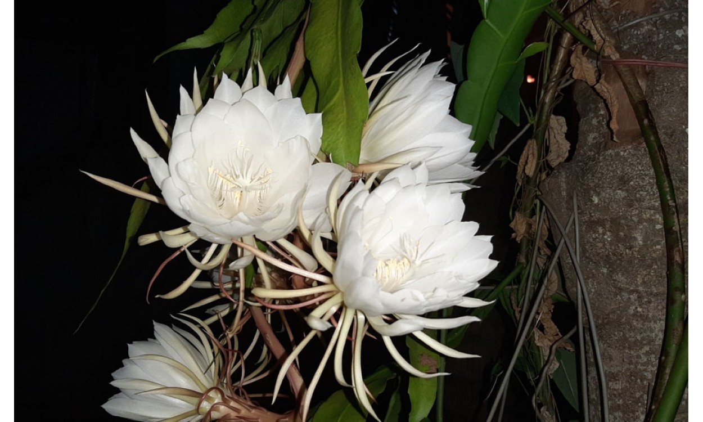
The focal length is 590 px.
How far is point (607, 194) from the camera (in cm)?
73.1
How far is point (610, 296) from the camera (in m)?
0.731
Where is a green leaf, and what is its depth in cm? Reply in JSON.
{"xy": [128, 241], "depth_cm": 57.3}
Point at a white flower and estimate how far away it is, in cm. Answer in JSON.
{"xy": [238, 162], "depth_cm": 49.7}
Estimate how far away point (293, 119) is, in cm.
48.3
